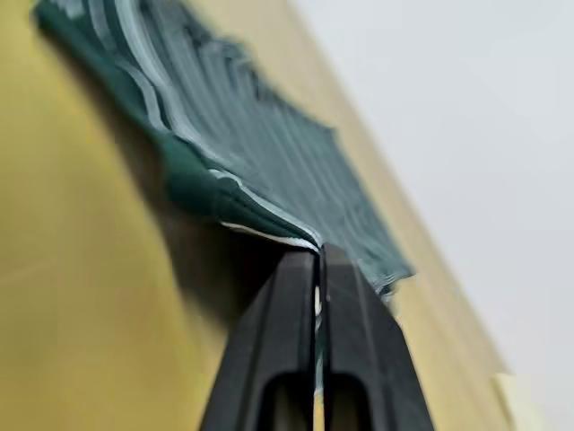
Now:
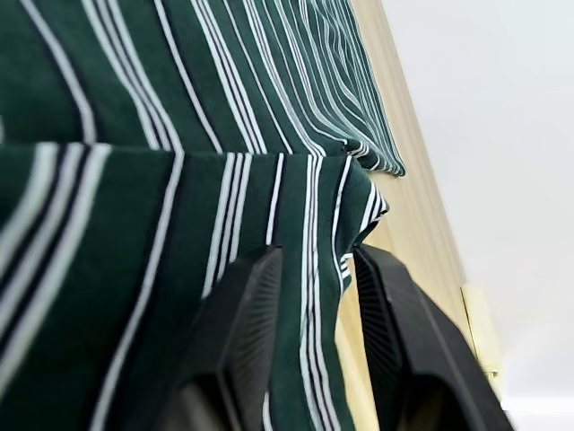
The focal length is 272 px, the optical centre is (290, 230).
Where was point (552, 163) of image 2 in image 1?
[556, 234]
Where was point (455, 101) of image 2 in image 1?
[440, 186]
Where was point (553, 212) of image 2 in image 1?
out of view
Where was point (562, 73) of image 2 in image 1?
[539, 148]
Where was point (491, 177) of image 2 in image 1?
[497, 253]
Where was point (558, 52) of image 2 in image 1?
[528, 131]
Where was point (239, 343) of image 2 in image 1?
on the gripper
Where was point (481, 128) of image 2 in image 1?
[472, 208]
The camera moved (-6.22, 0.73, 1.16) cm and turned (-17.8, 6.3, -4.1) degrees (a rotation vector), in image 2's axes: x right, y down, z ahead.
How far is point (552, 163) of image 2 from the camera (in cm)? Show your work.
In image 1: (556, 234)
Lens distortion: small
Without the rotation = (556, 234) rotated by (17.8, -6.3, 4.1) degrees = (512, 168)
Parallax in x = 512 - 552 = -40 px
Pixels from centre = 512 - 290 = 222 px
Depth = (focal length * move right - pixels from centre * move ahead) / parallax = (272 * (-6.22) - 222 * 1.16) / (-40) = (-1691.84 - 257.52) / (-40) = -1949.36 / (-40) = 48.7 cm
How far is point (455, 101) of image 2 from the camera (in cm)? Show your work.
In image 1: (440, 186)
Lens distortion: small
Without the rotation = (440, 186) rotated by (17.8, -6.3, 4.1) degrees = (421, 108)
Parallax in x = 421 - 455 = -34 px
Pixels from centre = 421 - 290 = 131 px
Depth = (focal length * move right - pixels from centre * move ahead) / parallax = (272 * (-6.22) - 131 * 1.16) / (-34) = (-1691.84 - 151.96) / (-34) = -1843.8 / (-34) = 54.2 cm
